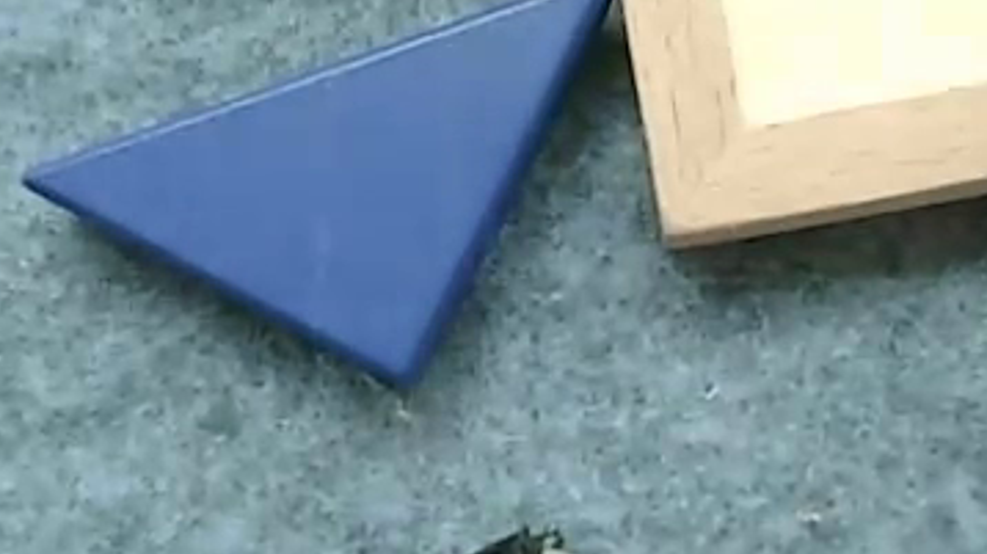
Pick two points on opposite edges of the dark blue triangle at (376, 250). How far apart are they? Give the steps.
True size ≈ 3.3 cm
Edge pixels: (316, 72), (418, 372)
Size in pixels = √((418 - 316)² + (372 - 72)²) = 317 px
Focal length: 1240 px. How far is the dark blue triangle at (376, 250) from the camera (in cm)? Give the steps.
Distance from the camera = focal length · true size / size in pixels = 1240 · 3.3 / 317 = 12.9 cm
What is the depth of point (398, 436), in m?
0.136
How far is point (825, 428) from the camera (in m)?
0.132
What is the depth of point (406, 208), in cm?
12.8
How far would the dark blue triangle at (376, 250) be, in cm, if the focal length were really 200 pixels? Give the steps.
Distance from the camera = focal length · true size / size in pixels = 200 · 3.3 / 317 = 2.1 cm
